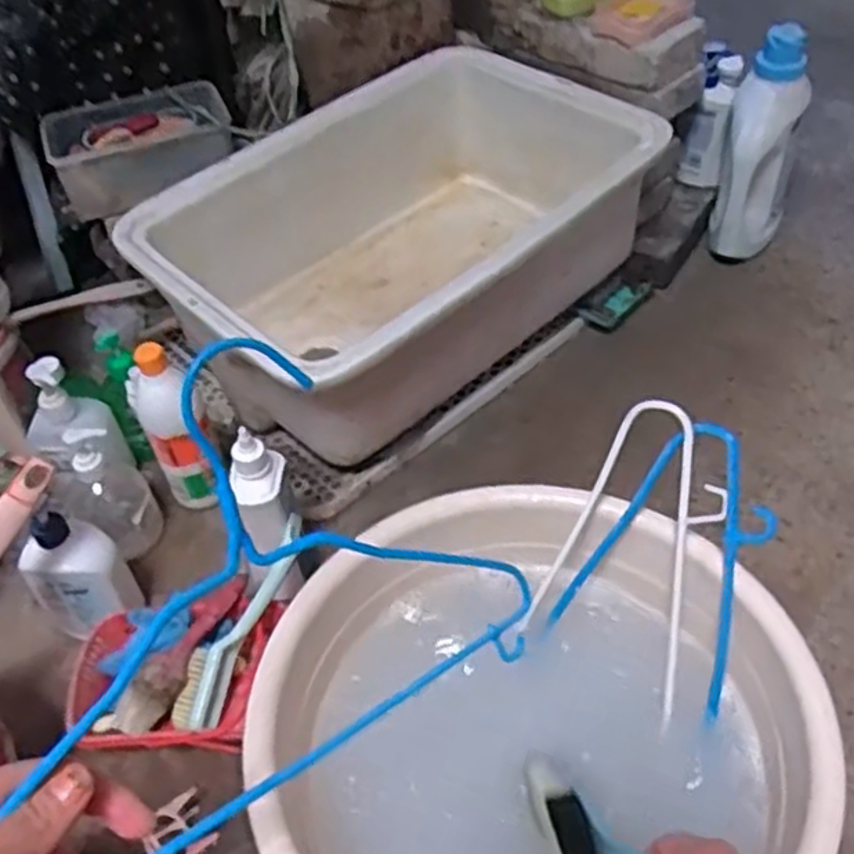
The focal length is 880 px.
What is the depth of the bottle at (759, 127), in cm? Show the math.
Edge pixels: (790, 22), (732, 261)
True size ≈ 32.5 cm
Size in the image = √((790 − 732)² + (261 − 22)²) = 246 px
Depth = focal length × true size ÷ size in the image = 880 × 32.5 ÷ 246 = 116.3 cm
